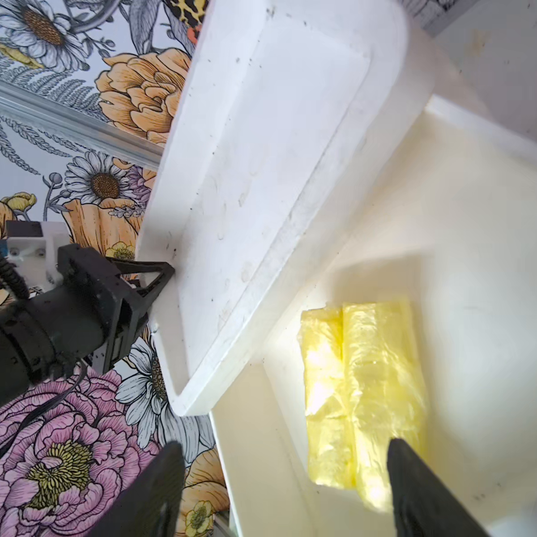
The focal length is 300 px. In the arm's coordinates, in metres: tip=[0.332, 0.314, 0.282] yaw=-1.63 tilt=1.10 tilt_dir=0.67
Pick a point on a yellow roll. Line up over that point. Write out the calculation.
Yellow roll: at (385, 386)
Spot straight below the gripper: (447, 420)
Gap right in the picture ≈ -0.017 m
Gap up in the picture ≈ 0.015 m
Picture right, in the arm's axes = (cos(yaw), sin(yaw)) = (cos(-1.63), sin(-1.63)) = (-0.059, -0.998)
Picture up, in the arm's axes = (-sin(yaw), cos(yaw)) = (0.998, -0.059)
Move = gap right × picture right + gap up × picture up = -0.017 × (-0.059, -0.998) + 0.015 × (0.998, -0.059) = (0.016, 0.016) m
Goal = tip + move = (0.332, 0.314) + (0.016, 0.016) = (0.348, 0.330) m
Length of the move = √(0.016² + 0.016²) = 0.023 m
Lined up before moving (within 0.02 m)? 0.023 ≥ 0.02, so no
